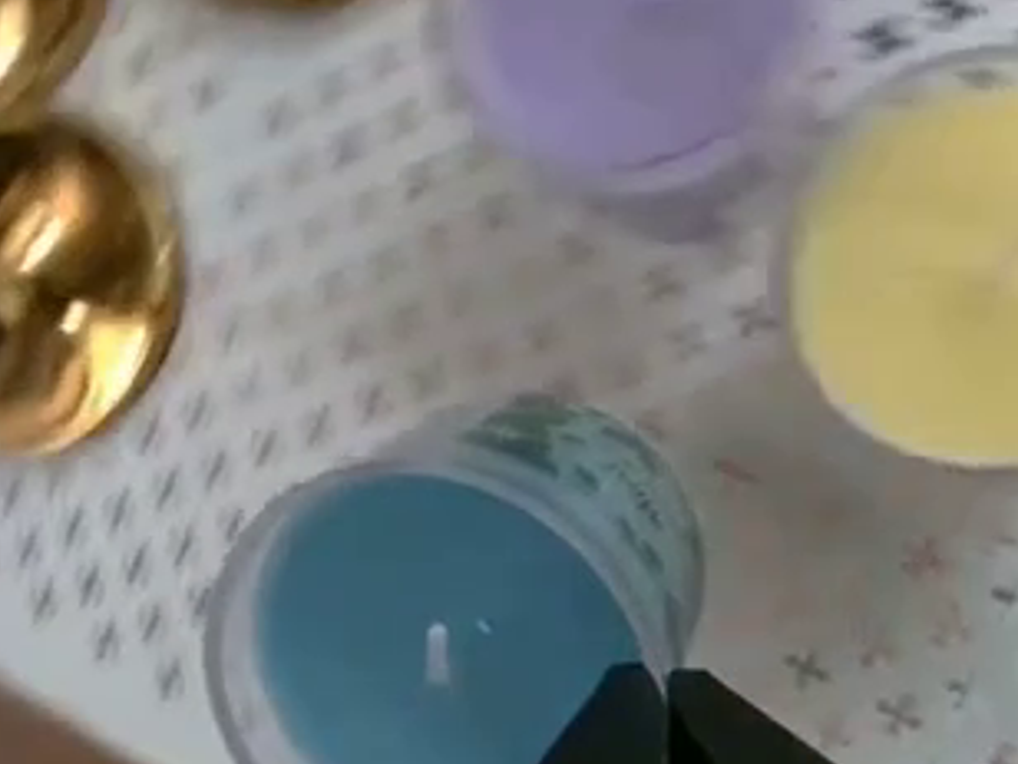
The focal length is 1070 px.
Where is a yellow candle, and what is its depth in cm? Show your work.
Location: (993, 259)
Endpoints: (994, 84), (994, 467)
Size in pixels = 467 − 84 = 383 px
Actual size ≈ 4.7 cm
Depth = focal length × actual size / size in pixels = 1070 × 4.7 / 383 = 13.1 cm
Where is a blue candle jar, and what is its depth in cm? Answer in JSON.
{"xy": [441, 643], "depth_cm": 10.8}
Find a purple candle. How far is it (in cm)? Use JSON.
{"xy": [636, 47], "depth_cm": 14.6}
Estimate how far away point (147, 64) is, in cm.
20.3
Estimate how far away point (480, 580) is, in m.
0.11
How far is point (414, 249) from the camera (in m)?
0.19
